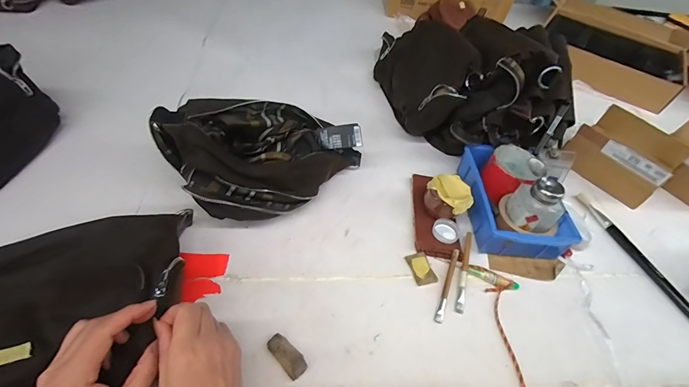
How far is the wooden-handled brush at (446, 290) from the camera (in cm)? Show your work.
Edges: (458, 249), (437, 323)
Real size parallel to the image plane: about 10.6 cm
Apparent size = sqrt((458 - 437)^2 + (323 - 249)^2) = 77 px
Focal length: about 340 px
Distance = focal length * real size / apparent size = 340 * 10.6 / 77 = 46.8 cm
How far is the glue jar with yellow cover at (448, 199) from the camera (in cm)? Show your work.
Edges: (423, 197), (473, 197)
Real size parallel to the image plane: about 7.9 cm
Apparent size = 473 - 423 = 50 px
Distance = focal length * real size / apparent size = 340 * 7.9 / 50 = 53.7 cm
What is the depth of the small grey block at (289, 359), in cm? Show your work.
Edges: (272, 335), (302, 374)
Real size parallel to the image plane: about 5.6 cm
Apparent size = sqrt((302 - 272)^2 + (374 - 335)^2) = 49 px
Distance = focal length * real size / apparent size = 340 * 5.6 / 49 = 38.9 cm
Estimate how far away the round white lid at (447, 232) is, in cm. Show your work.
Edges: (431, 231), (458, 231)
Real size parallel to the image plane: about 4.2 cm
Apparent size = 458 - 431 = 27 px
Distance = focal length * real size / apparent size = 340 * 4.2 / 27 = 52.9 cm
